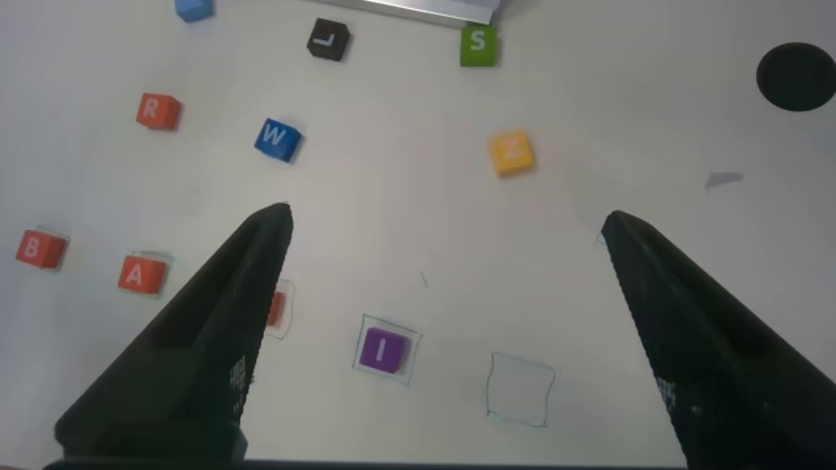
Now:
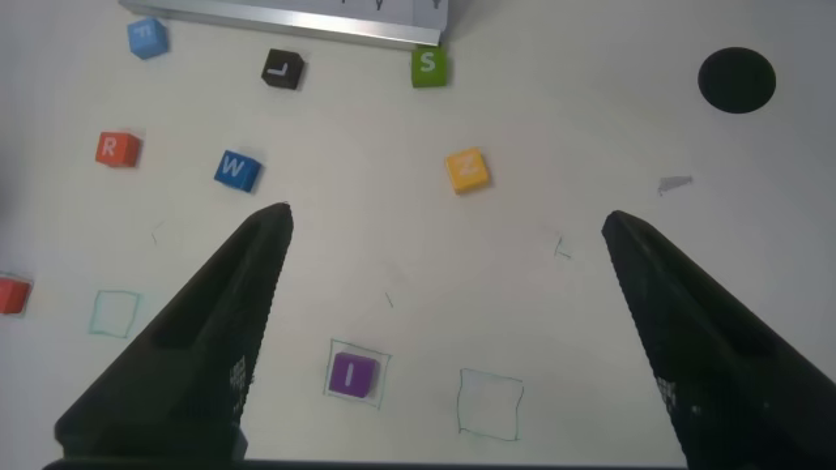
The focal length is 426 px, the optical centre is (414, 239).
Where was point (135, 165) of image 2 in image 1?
[175, 128]
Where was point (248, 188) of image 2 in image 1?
[287, 158]
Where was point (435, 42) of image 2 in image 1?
[487, 20]
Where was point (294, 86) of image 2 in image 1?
[339, 58]
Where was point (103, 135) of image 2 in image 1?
[146, 96]
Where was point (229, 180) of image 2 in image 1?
[269, 149]
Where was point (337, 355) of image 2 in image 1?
[369, 330]
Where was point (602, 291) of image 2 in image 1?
hidden
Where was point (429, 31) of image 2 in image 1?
[480, 9]
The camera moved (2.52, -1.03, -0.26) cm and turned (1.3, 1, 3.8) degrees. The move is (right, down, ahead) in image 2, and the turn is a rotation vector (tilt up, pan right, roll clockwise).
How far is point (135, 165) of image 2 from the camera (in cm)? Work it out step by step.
Match in image 1: (175, 128)
Lens distortion: small
Corrected for the turn = (175, 128) rotated by (-1.3, -1, -3.8) degrees = (160, 154)
Shift in x = 160 - 135 = 25 px
Pixels from centre = 160 - 414 = -254 px
Depth = (focal length · move right - pixels from centre · move ahead) / shift = (426 · 2.52 - (-254) · (-0.26)) / 25 = (1073.52 - 66.04) / 25 = 1007.48 / 25 = 40.3 cm
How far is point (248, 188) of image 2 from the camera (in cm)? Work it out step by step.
Match in image 1: (287, 158)
Lens distortion: small
Corrected for the turn = (287, 158) rotated by (-1.3, -1, -3.8) degrees = (275, 176)
Shift in x = 275 - 248 = 27 px
Pixels from centre = 275 - 414 = -139 px
Depth = (focal length · move right - pixels from centre · move ahead) / shift = (426 · 2.52 - (-139) · (-0.26)) / 27 = (1073.52 - 36.14) / 27 = 1037.38 / 27 = 38.4 cm
